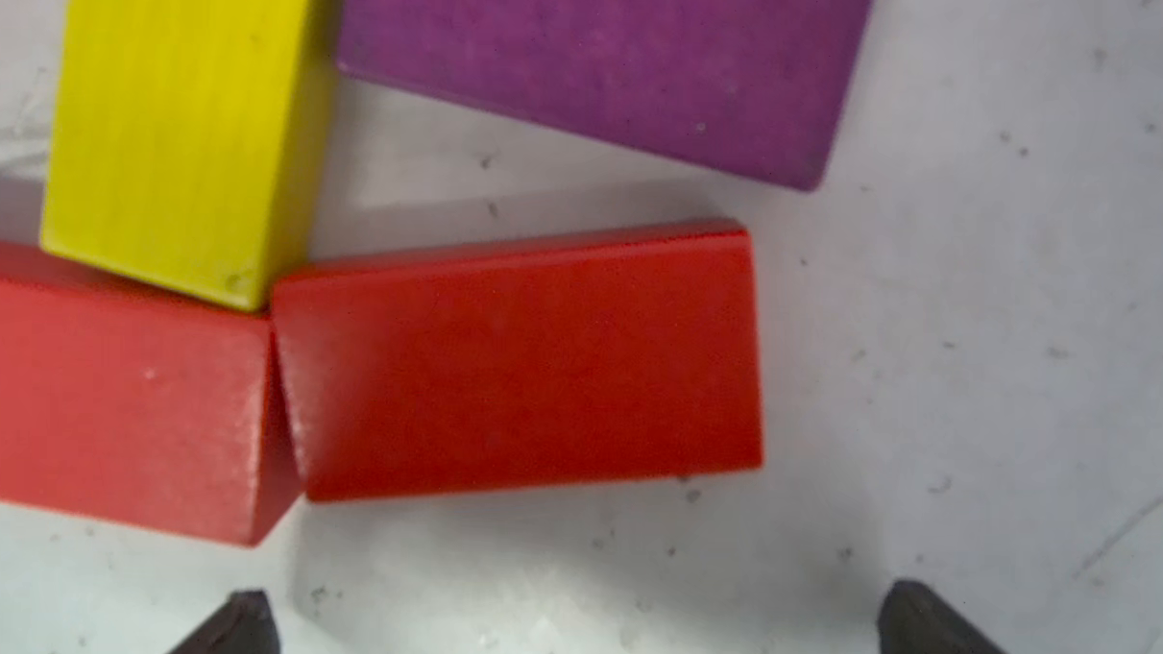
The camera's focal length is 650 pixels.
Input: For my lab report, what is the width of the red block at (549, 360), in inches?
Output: In reality, the red block at (549, 360) is 1.2 inches wide.
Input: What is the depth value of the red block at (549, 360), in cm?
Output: From the viewpoint of this photo, the red block at (549, 360) is 8.5 centimeters away.
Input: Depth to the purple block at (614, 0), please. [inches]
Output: Measured from the camera, the purple block at (614, 0) is 3.0 inches away.
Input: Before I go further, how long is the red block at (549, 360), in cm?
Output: The longest measurement of the red block at (549, 360) is around 6.3 centimeters.
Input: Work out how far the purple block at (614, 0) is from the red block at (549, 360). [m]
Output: A string stretched from the purple block at (614, 0) to the red block at (549, 360) would measure 0.042 meters.
